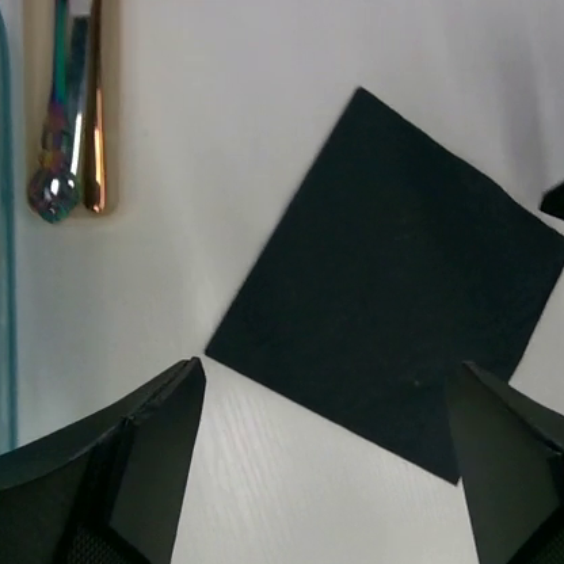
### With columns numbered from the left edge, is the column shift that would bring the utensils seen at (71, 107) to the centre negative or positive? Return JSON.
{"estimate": "positive"}

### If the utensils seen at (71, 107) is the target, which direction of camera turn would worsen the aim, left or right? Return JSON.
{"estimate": "right"}

